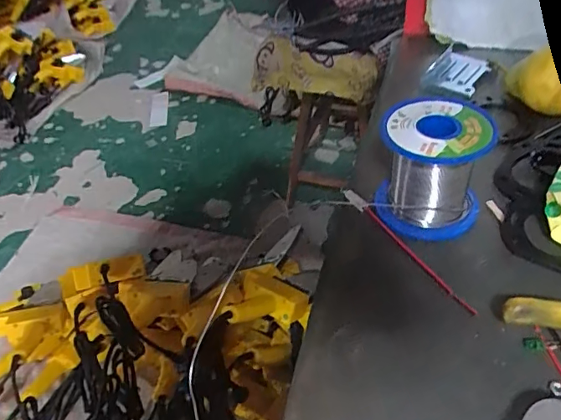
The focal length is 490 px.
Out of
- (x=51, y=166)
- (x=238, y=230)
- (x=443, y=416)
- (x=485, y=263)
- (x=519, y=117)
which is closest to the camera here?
(x=443, y=416)

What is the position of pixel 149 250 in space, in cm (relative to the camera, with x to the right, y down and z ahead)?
(-36.4, 11.3, 136.7)

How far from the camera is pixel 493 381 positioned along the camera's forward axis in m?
0.242

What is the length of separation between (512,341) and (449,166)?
101 mm

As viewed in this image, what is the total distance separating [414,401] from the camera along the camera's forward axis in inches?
9.42

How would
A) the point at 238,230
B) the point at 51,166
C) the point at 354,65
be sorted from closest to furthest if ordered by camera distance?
the point at 354,65, the point at 238,230, the point at 51,166

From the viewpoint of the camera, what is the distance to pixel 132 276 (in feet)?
2.987

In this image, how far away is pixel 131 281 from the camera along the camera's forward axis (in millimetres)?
911

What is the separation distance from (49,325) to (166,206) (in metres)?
0.580

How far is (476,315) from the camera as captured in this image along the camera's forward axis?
10.58 inches

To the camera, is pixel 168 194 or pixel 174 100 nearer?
pixel 168 194

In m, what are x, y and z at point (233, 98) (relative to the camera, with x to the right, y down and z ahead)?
(-0.184, -0.435, 1.916)

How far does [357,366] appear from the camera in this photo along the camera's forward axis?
254 mm

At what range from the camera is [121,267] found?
904 millimetres

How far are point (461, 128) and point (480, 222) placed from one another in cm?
6.7

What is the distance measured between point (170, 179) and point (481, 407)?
4.991 ft

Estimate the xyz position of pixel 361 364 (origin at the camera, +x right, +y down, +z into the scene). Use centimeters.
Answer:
(4.2, 8.0, 25.4)

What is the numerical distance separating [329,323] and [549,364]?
0.365 feet

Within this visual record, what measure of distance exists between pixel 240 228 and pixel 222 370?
0.616m

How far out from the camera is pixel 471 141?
28.3 centimetres

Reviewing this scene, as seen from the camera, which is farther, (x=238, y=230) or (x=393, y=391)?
(x=238, y=230)

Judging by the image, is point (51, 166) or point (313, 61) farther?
point (51, 166)

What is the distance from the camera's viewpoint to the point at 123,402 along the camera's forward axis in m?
0.919
